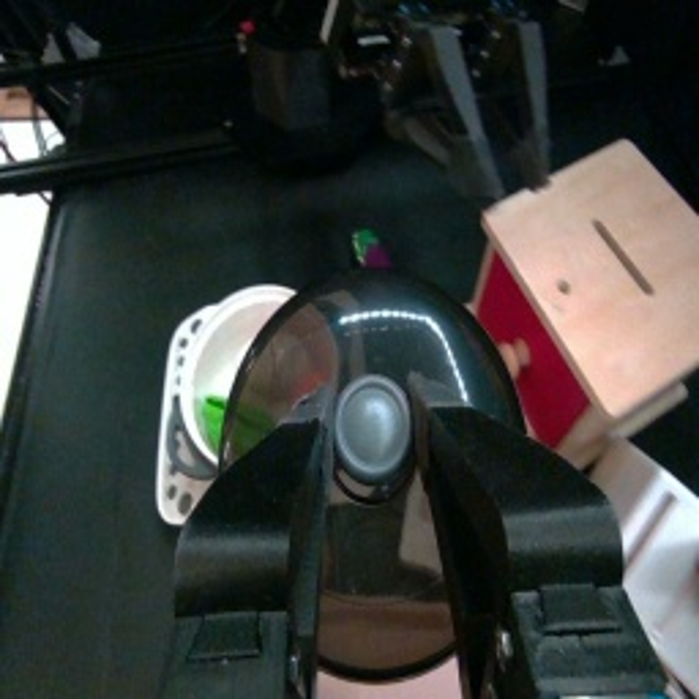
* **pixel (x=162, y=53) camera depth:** 60.4 centimetres
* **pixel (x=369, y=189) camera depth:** 51.0 centimetres
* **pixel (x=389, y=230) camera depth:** 48.2 centimetres
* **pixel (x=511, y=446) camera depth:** 9.4 centimetres
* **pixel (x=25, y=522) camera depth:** 35.7 centimetres
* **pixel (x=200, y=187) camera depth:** 51.9 centimetres
